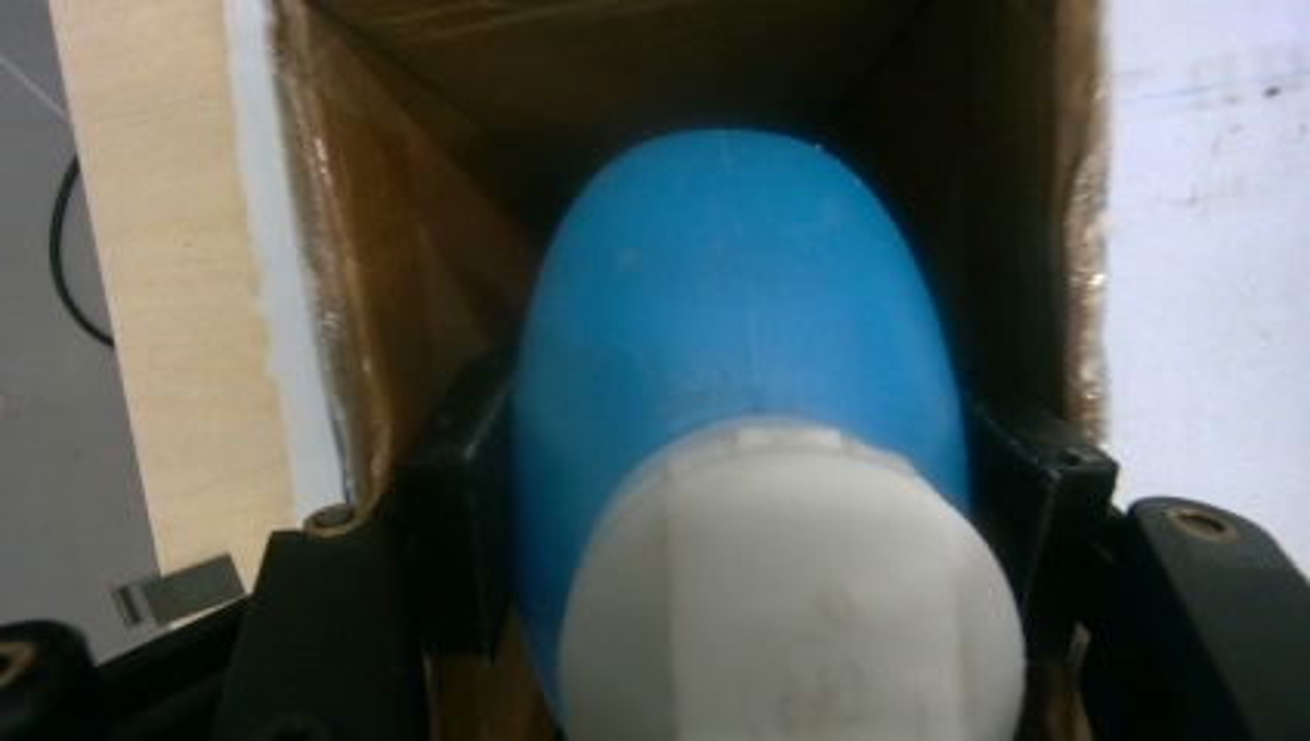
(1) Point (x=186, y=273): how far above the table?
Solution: Around 0 mm
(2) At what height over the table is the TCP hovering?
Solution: Around 145 mm
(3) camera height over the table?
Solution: Around 258 mm
